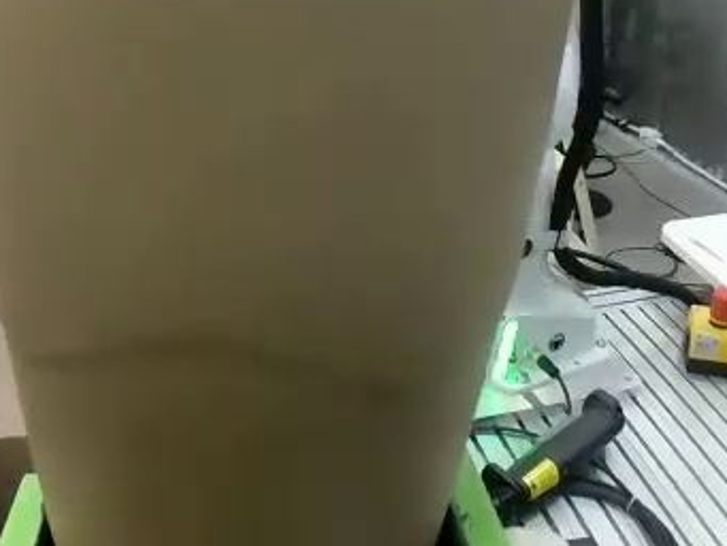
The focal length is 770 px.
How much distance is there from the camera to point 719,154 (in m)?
3.108

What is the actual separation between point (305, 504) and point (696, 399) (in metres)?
0.854

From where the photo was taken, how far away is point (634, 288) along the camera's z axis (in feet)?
3.393

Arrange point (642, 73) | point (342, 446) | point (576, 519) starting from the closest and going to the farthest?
point (342, 446)
point (576, 519)
point (642, 73)

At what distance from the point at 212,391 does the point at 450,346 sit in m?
0.025

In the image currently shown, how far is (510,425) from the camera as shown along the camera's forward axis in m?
0.754

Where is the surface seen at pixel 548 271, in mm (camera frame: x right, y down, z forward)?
(200, 0, 816)

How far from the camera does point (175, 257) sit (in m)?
0.067

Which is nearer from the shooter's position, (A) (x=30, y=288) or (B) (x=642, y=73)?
(A) (x=30, y=288)

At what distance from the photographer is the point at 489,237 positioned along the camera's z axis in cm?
7.7

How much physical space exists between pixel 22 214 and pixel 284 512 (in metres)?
0.043

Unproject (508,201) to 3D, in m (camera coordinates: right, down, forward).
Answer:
(0.015, -0.007, 0.076)

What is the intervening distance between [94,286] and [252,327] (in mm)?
15

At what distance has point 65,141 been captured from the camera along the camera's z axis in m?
0.062

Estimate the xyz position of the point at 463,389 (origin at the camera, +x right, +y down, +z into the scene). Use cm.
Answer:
(1.2, 1.3, 8.9)

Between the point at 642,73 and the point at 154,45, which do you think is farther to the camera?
the point at 642,73

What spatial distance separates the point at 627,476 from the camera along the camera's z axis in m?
0.739

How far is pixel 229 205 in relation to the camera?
2.55 inches

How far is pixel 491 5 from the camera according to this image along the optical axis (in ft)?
0.207

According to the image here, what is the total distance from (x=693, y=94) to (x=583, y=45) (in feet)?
9.465

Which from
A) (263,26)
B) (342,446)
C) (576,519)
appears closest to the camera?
(263,26)

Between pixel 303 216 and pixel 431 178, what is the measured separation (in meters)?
0.012

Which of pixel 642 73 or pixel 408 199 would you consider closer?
pixel 408 199
